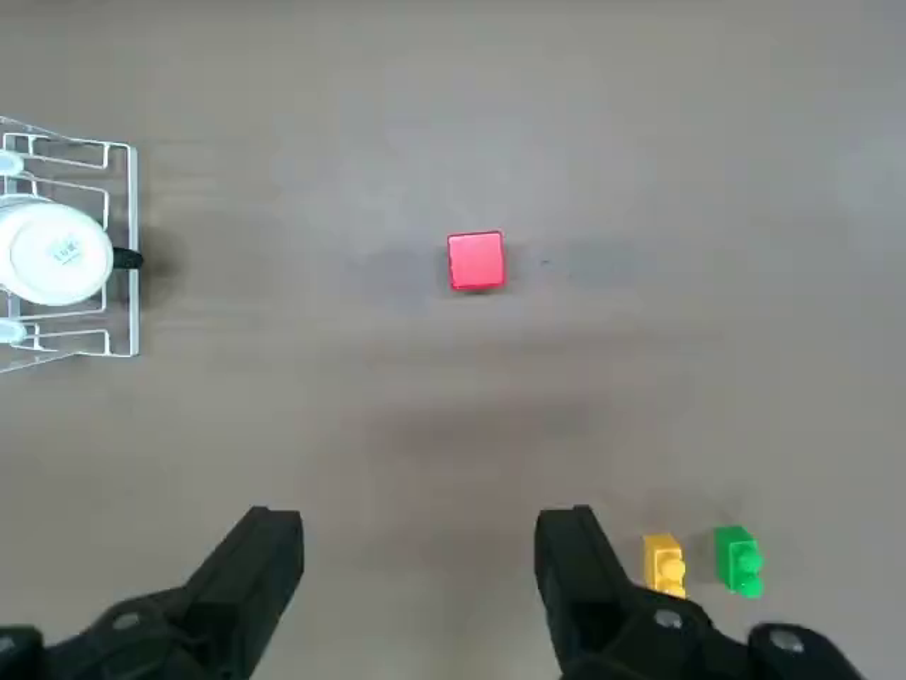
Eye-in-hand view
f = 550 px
Operator: Locate the red wooden cube with one point. Write "unknown" for anything that's not in the picture.
Robot: <474, 259>
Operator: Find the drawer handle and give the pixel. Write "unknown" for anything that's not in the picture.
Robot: unknown
